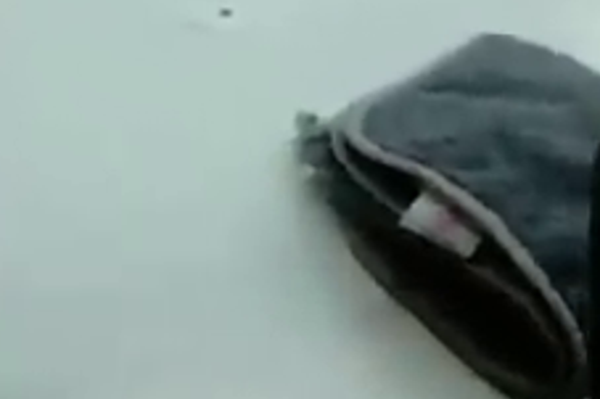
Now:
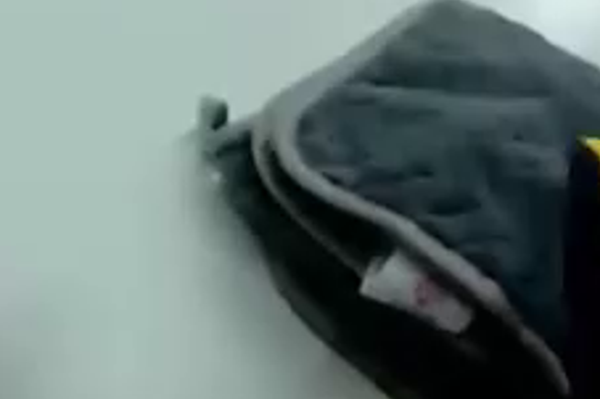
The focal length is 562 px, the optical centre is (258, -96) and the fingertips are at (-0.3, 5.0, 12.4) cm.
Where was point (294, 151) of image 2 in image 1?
[360, 131]
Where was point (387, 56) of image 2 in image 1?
[439, 72]
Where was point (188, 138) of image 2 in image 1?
[287, 146]
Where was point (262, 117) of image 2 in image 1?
[340, 117]
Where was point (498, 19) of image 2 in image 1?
[539, 49]
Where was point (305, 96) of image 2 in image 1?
[372, 99]
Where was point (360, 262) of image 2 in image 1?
[402, 206]
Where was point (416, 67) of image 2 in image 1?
[462, 79]
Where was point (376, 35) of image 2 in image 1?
[434, 59]
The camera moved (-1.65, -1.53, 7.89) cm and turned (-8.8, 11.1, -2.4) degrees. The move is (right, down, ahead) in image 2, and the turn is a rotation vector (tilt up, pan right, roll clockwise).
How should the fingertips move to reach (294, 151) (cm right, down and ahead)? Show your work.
Same point in image 1: (360, 131)
Lens distortion: large, but it mostly cancels out here
With the camera's turn undone = (360, 131) rotated by (8.8, -11.1, 2.4) degrees = (240, 35)
Disparity in y = 35 - 151 = -116 px
Pixels from centre = 35 - (-96) = 131 px
Depth = (focal length × move down - pixels from centre × move ahead) / disparity = (562 × (-1.53) - 131 × 7.89) / (-116) = (-859.86 - 1033.59) / (-116) = -1893.45 / (-116) = 16.3 cm
Right of the camera ≈ 1.1 cm
Down from the camera ≈ 7.7 cm
Offset = (right, down, depth) - fingertips = (1.1, 7.7, 16.3) - (-0.3, 5.0, 12.4) = (1.4, 2.7, 3.9) cm
Between the fingers? no
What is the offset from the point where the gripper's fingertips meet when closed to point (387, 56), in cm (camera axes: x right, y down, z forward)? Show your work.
Same point in image 1: (439, 72)
Lens distortion: too large to triangulate
Depth by eye ≈ 22.0 cm
Right of the camera ≈ 5.3 cm
Down from the camera ≈ 6.2 cm
Offset = (right, down, depth) - fingertips = (5.3, 6.2, 22.0) - (-0.3, 5.0, 12.4) = (5.6, 1.2, 9.6) cm
Between the fingers? no
